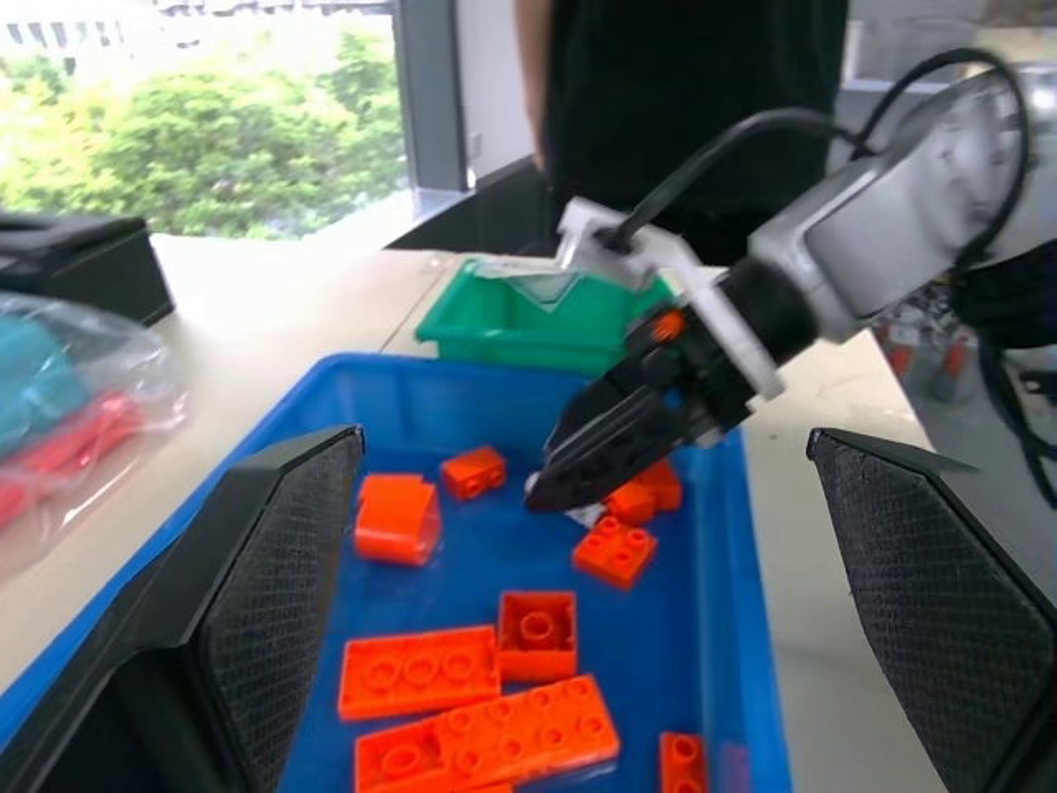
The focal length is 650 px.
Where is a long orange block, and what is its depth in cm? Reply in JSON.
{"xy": [417, 673], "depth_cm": 24.0}
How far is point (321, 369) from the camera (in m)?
0.352
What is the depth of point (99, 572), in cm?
31.1
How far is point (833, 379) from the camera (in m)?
0.465
